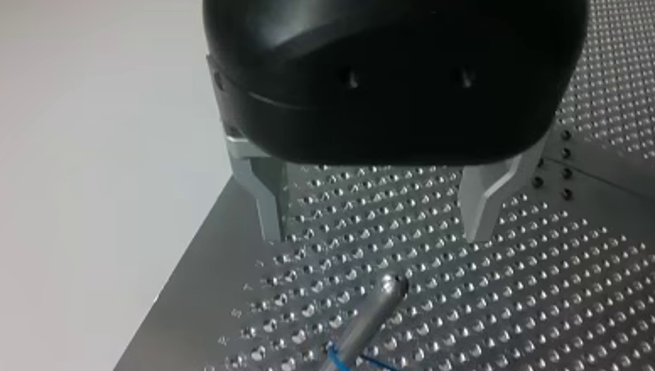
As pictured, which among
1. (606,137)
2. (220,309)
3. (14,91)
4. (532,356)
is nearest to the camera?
(220,309)

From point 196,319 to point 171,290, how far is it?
2.6 centimetres

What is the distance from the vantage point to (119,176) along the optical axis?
37.8 centimetres

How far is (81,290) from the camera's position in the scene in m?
0.319

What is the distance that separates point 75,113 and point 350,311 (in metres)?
0.259

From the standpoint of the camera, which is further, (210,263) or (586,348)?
(586,348)

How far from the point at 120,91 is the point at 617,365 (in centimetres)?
44.7

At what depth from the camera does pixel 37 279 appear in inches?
12.47

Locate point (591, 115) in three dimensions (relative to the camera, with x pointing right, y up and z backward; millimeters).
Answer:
(302, 80, -584)

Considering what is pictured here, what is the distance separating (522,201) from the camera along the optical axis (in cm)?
46.5

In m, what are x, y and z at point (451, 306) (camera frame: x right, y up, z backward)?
(0.092, -0.089, -0.375)

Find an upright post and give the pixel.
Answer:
[368, 312]

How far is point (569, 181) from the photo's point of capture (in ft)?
1.640

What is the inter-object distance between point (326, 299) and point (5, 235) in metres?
0.209

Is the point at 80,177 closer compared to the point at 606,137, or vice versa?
the point at 80,177

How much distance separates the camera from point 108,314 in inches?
12.32

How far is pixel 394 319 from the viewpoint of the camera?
0.359m

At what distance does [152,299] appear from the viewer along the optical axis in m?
0.325
